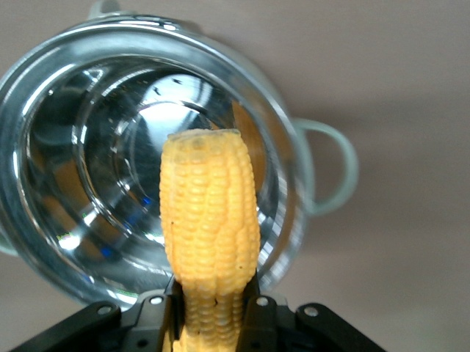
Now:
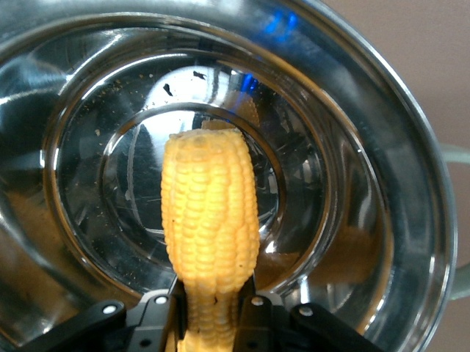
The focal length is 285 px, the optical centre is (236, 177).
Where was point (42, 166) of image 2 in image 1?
[74, 142]
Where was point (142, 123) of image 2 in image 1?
[140, 113]
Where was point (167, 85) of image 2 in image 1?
[156, 88]
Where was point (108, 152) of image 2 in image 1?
[118, 135]
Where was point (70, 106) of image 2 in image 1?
[92, 103]
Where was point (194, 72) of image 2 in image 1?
[174, 80]
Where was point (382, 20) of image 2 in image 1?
[306, 39]
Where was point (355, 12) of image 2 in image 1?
[286, 34]
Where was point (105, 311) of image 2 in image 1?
on the gripper
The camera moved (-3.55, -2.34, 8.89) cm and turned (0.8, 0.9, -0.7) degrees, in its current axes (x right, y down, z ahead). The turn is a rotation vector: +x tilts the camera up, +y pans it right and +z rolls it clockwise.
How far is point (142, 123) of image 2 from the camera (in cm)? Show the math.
Match in image 1: (140, 113)
Lens distortion: small
Corrected for the turn = (140, 113) rotated by (-0.8, -0.9, 0.7) degrees = (136, 116)
Disparity in y = 116 - 123 = -7 px, too small to triangulate
Depth ≈ 18.4 cm
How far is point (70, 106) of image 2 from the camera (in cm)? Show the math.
Match in image 1: (92, 103)
Lens distortion: small
Corrected for the turn = (92, 103) rotated by (-0.8, -0.9, 0.7) degrees = (88, 105)
Disparity in x = 88 - 70 = 18 px
Pixels from centre = 88 - 236 = -148 px
Depth = (focal length × move right - pixels from centre × move ahead) / disparity = (285 × (-3.55) - (-148) × 8.89) / 18 = (-1011.75 - (-1315.72)) / 18 = 303.97 / 18 = 16.9 cm
